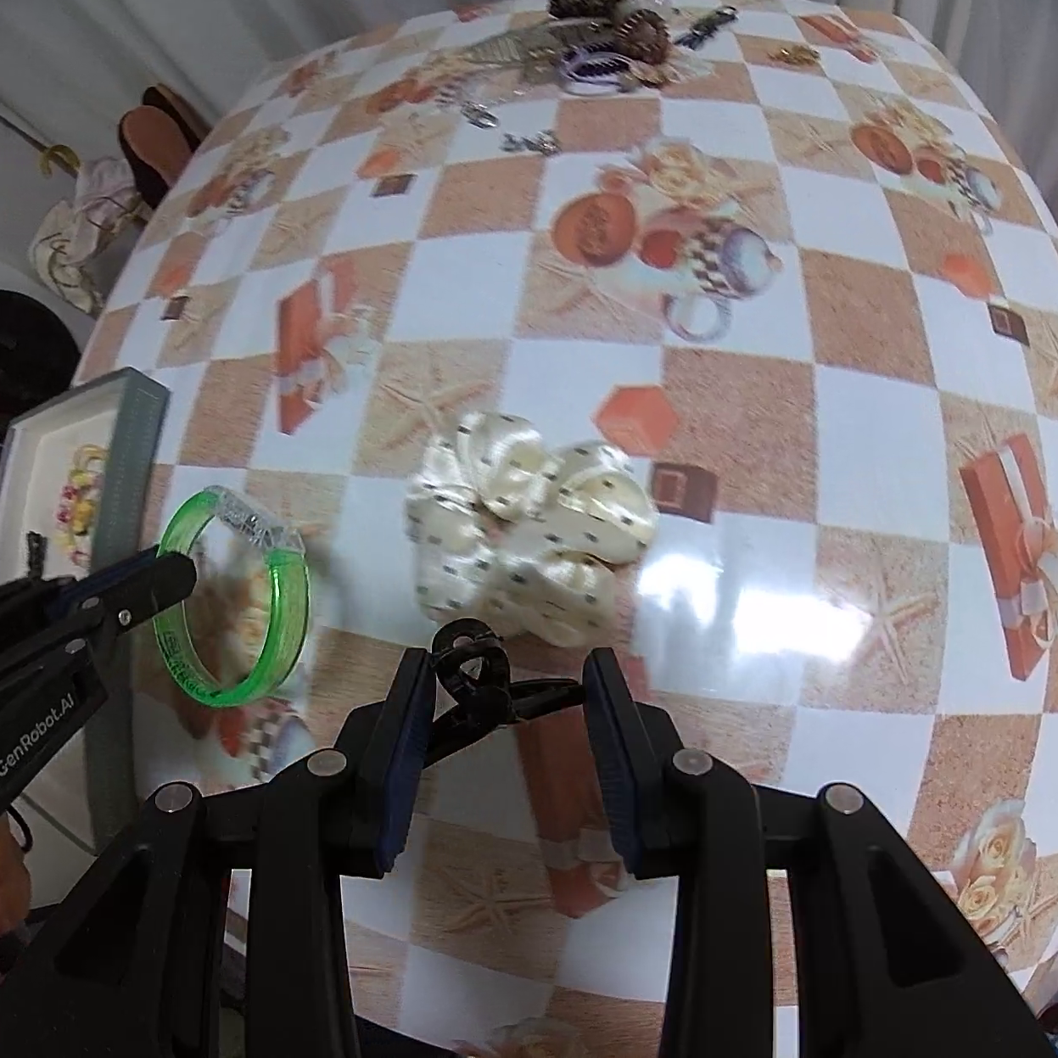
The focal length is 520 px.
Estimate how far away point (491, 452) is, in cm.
18.3
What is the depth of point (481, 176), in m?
0.25
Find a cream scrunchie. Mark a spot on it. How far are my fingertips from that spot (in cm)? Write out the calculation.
Where the fingertips would meet: pixel (510, 678), depth ≈ 12.9 cm
Cream scrunchie: pixel (541, 577), depth ≈ 13.4 cm
Forward = object depth - fingertip depth = 13.4 - 12.9 = 0.5 cm
Right of the fingertips ≈ 0.8 cm
Down from the fingertips ≈ -2.5 cm
Straight-line distance = √(forward² + right² + down²) = √(0.5² + 0.8² + (-2.5)²) = 2.7 cm
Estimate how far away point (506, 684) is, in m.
0.12
